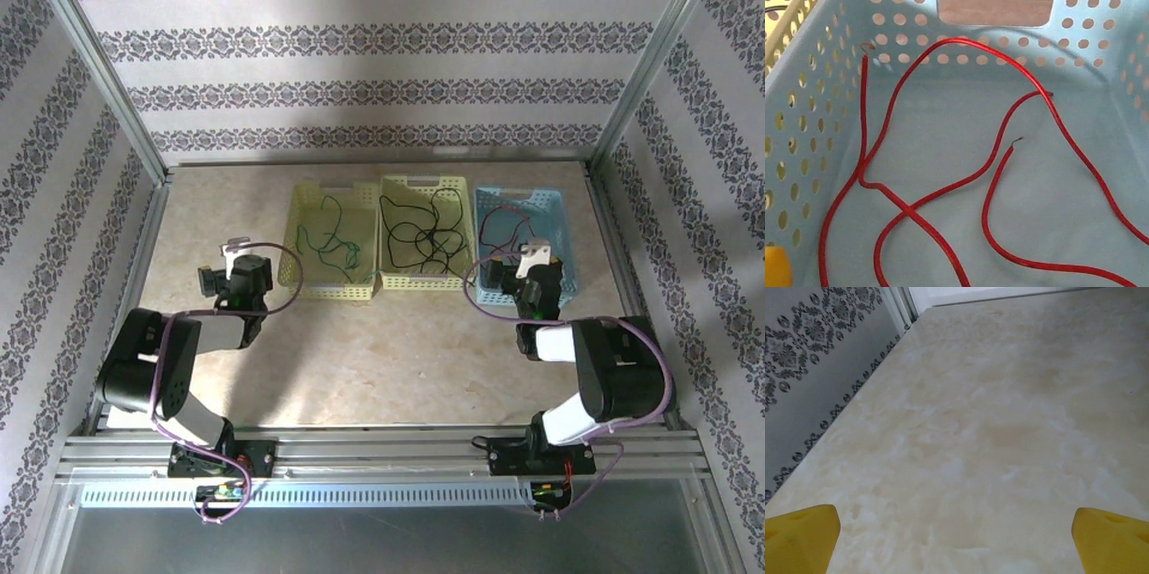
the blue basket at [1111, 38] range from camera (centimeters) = 25
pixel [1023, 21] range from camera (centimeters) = 24
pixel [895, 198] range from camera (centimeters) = 21
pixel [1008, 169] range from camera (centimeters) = 23
